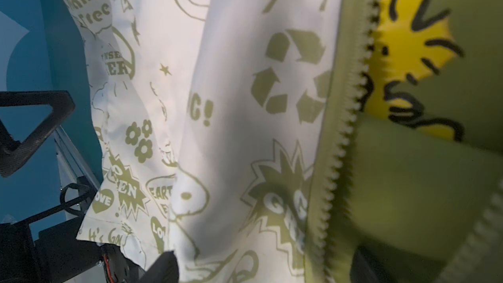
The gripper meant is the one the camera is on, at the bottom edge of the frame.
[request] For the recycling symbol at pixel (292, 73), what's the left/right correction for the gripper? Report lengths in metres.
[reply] right 0.012 metres
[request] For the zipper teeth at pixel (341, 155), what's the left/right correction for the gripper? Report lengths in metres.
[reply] right 0.028 metres
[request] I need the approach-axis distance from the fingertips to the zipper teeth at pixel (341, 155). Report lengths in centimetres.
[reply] around 0.9 centimetres
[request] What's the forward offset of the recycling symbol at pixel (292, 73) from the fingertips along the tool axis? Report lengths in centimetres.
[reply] around 1.8 centimetres
